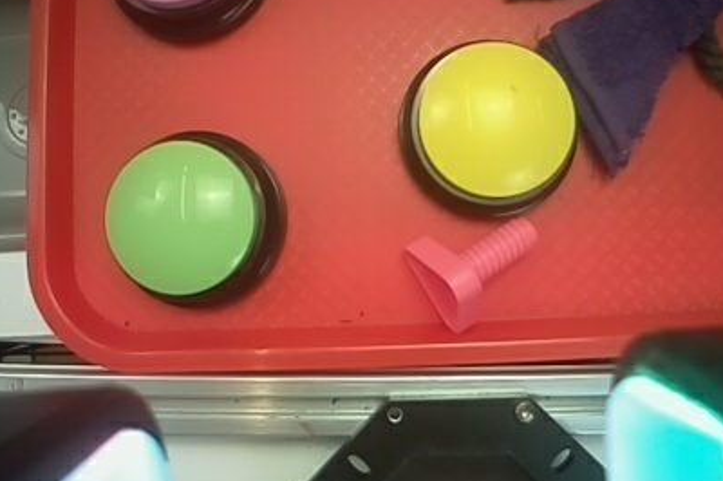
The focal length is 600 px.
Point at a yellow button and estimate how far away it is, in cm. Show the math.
Pixel: (490, 125)
Edge pixels: (413, 120), (575, 120)
Apparent size = 575 - 413 = 162 px
Actual size ≈ 7.6 cm
Depth = focal length * actual size / apparent size = 600 * 7.6 / 162 = 28.1 cm
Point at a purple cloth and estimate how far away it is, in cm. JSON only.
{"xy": [640, 46], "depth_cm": 28.8}
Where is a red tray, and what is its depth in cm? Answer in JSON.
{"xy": [340, 295], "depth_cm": 29.5}
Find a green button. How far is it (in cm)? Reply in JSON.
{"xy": [190, 216], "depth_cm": 26.3}
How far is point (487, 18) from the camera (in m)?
0.307
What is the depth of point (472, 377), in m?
0.290
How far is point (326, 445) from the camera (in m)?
0.288
